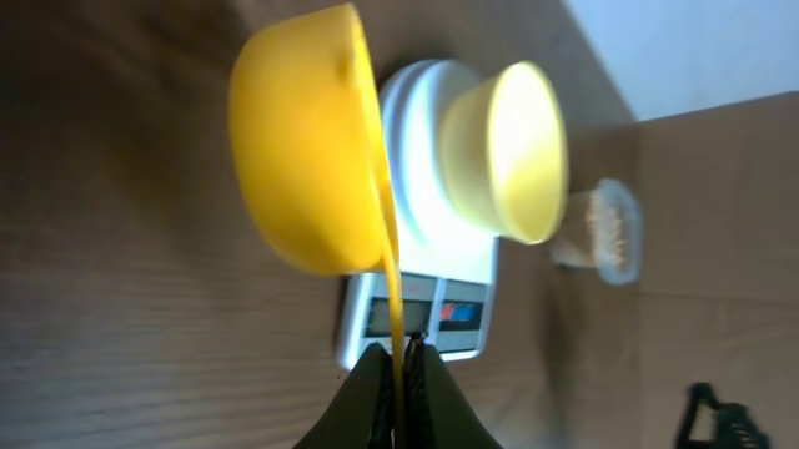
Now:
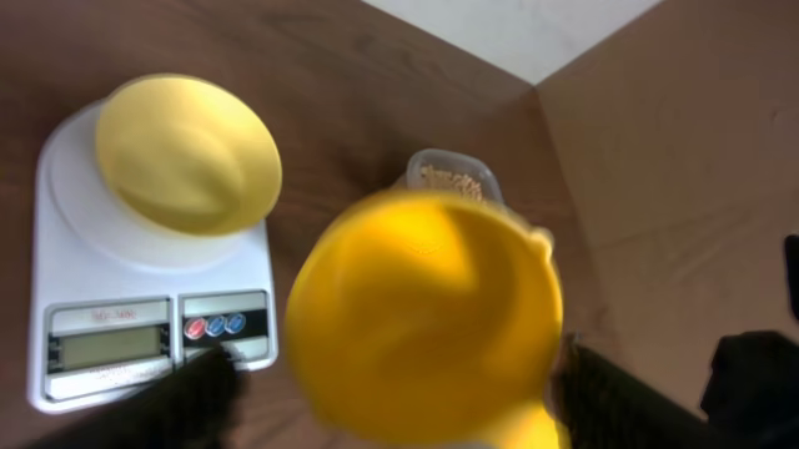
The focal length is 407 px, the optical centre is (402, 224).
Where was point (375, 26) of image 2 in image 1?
[565, 28]
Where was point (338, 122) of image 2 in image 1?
hidden
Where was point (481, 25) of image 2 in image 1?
[640, 55]
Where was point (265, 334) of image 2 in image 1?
[478, 327]
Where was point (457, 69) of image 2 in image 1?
[601, 90]
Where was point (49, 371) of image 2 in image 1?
[362, 330]
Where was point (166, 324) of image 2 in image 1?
[430, 303]
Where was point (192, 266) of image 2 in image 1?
[458, 251]
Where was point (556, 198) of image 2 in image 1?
hidden
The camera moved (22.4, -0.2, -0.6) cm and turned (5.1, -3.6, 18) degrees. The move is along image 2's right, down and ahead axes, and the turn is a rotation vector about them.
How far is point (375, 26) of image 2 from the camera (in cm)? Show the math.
In image 1: (565, 28)
Lens distortion: small
Without the rotation = (565, 28) rotated by (-5.1, 3.6, -18) degrees = (525, 24)
Shift in x = 525 - 375 = 150 px
Pixels from centre = 525 - 402 = 123 px
Depth = (focal length × move right - pixels from centre × move ahead) / shift = (407 × 22.4 - 123 × (-0.6)) / 150 = (9116.8 - (-73.8)) / 150 = 9190.6 / 150 = 61.3 cm
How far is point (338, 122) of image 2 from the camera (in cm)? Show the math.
In image 1: hidden, so can't triangulate
Estimated depth ≈ 49.3 cm
